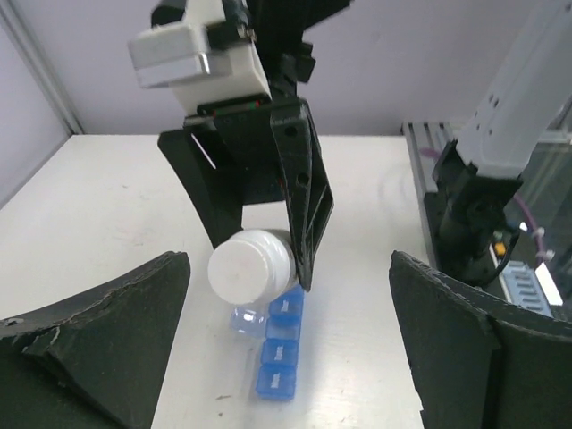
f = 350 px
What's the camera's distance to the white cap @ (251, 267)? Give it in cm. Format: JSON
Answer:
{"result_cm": 20.6}
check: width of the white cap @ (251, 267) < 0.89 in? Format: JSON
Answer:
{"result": false}
